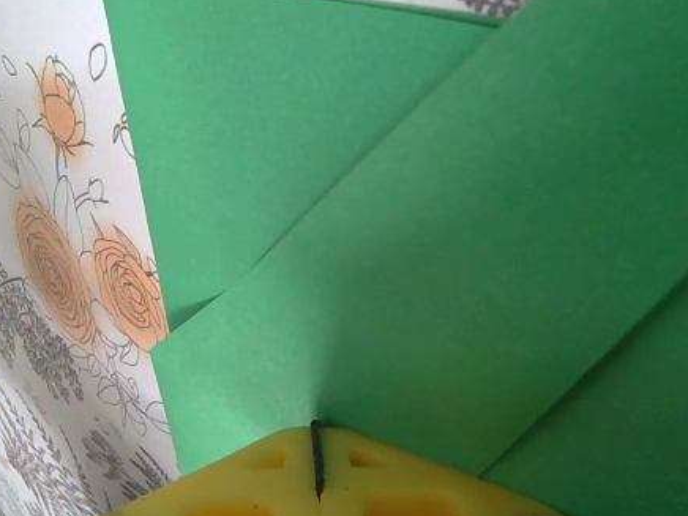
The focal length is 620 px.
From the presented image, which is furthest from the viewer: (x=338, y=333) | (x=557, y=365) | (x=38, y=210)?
(x=38, y=210)

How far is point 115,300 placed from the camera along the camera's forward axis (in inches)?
5.17

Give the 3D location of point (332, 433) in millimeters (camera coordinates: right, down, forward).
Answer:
(-2, 24, 87)

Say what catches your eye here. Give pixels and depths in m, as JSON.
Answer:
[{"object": "green paper", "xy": [281, 111], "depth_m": 0.071}]

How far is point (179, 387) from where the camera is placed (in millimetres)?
123

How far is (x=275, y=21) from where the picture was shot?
66 mm

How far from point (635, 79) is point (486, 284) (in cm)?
2.4

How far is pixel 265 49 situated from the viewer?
0.224ft

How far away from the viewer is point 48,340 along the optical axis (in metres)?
0.18

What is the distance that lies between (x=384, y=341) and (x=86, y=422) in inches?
5.71

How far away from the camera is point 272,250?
8.3 cm

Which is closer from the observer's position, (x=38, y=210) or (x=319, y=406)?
(x=319, y=406)

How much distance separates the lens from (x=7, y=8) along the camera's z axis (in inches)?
4.44

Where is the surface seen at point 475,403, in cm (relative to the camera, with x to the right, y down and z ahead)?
(1.4, 1.6, 6.9)

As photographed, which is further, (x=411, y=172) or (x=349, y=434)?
(x=349, y=434)

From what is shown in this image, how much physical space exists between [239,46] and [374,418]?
50 millimetres

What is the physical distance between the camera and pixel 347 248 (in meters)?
0.07

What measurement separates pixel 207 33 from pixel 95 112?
0.04 m
